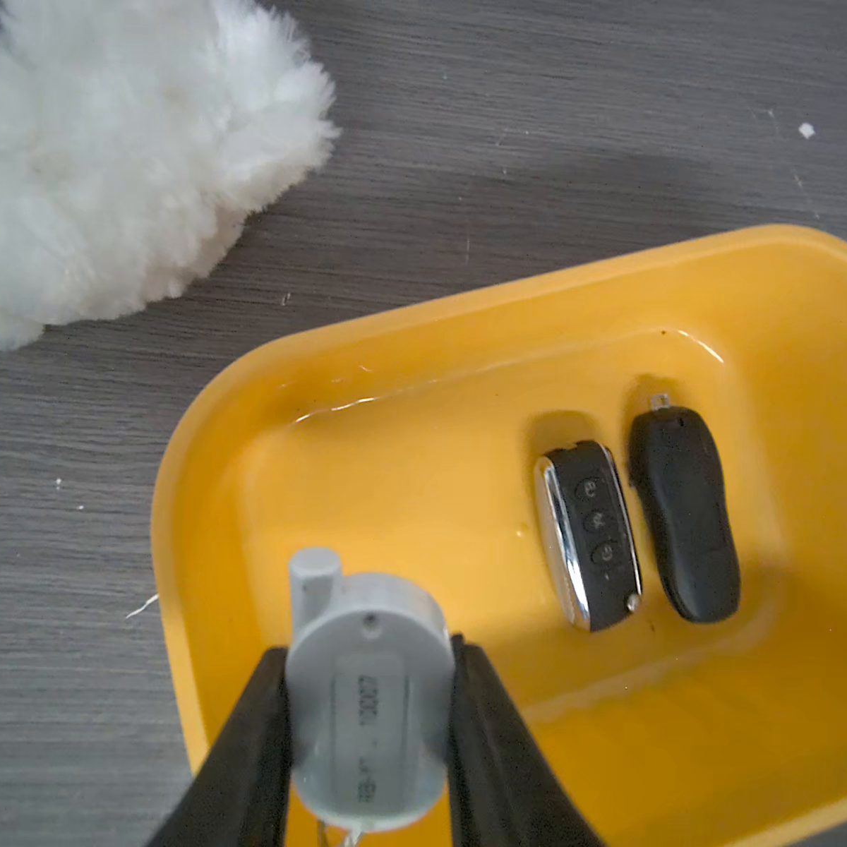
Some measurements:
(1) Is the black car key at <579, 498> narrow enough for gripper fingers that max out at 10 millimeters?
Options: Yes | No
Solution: No
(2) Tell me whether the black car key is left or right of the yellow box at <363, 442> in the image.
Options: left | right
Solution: right
